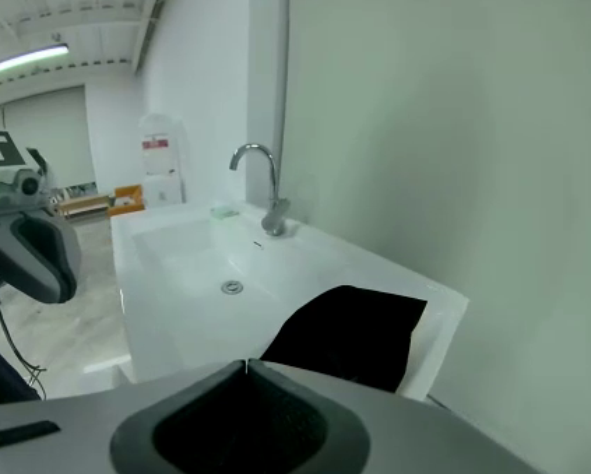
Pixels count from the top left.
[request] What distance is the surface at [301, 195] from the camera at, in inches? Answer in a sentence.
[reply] The distance between the lens and the surface at [301, 195] is 31.9 inches.
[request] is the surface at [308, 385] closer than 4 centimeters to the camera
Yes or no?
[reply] no
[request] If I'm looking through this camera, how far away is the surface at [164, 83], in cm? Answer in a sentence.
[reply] The depth of the surface at [164, 83] is 148.6 centimeters.
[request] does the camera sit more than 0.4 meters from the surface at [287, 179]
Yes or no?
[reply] yes
